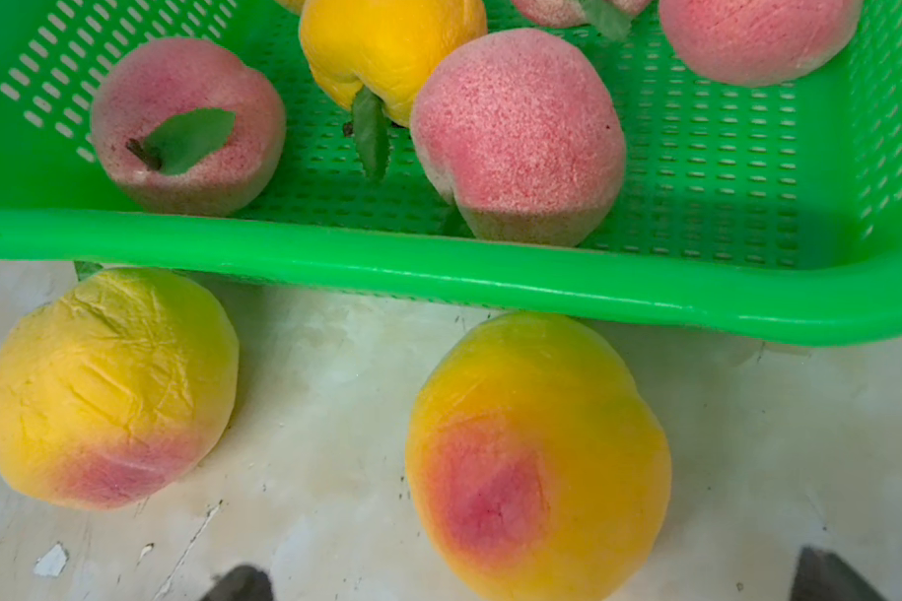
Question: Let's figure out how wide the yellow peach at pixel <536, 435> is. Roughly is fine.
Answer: 3 in

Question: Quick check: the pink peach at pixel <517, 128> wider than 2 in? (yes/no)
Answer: yes

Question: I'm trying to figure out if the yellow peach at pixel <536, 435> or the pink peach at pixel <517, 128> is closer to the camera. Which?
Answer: the yellow peach

